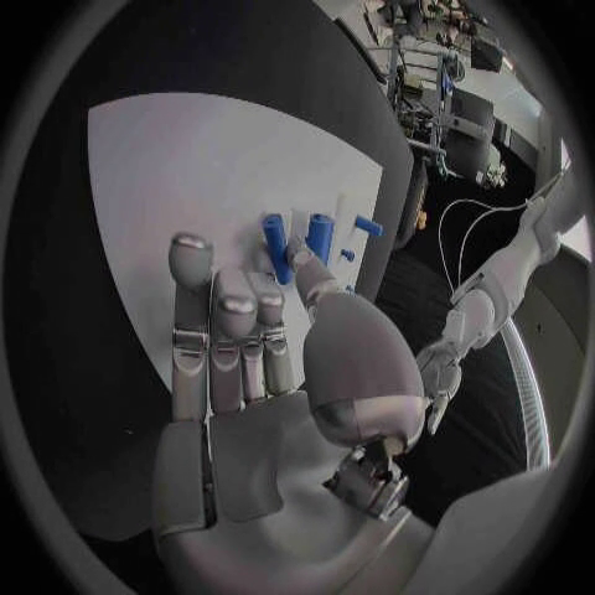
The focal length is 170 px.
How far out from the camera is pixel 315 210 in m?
0.166

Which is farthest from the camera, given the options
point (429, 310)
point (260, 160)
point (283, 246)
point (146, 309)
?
point (429, 310)

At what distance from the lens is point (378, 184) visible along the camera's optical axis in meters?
0.272

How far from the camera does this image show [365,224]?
0.226 metres

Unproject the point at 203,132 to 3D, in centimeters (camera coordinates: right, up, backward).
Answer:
(-5.1, 7.6, -6.9)

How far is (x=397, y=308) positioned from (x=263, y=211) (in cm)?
172.2

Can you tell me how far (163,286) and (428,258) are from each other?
3595 mm

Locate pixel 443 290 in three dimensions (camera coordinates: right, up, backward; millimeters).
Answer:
(2251, 77, -1899)

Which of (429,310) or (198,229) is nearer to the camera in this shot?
(198,229)

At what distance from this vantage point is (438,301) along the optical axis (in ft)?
5.429

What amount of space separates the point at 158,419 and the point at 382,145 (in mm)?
461

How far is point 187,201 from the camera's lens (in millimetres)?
80

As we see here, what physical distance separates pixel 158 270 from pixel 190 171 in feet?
0.167

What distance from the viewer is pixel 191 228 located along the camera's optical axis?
0.291 ft

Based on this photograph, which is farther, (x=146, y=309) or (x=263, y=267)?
(x=263, y=267)

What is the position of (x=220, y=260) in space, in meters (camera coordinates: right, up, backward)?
(-0.053, 0.021, -0.113)

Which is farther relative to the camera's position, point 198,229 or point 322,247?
point 322,247

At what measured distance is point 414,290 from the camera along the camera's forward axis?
5.813 ft

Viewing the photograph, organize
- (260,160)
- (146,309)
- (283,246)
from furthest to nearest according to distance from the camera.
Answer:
(283,246), (260,160), (146,309)

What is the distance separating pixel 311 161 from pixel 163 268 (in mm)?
141

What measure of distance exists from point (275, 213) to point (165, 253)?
0.087 metres

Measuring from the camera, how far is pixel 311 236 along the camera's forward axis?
145mm

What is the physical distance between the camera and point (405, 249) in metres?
2.705
